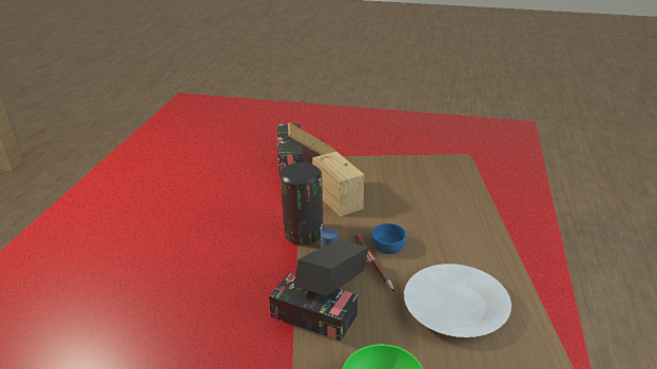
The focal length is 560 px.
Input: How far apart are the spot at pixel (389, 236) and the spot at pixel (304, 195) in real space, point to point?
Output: 16.7 cm
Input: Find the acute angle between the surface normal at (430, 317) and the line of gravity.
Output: 20°
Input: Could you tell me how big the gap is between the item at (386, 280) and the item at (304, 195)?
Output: 5.3 cm
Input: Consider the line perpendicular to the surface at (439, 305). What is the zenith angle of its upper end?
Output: 0°
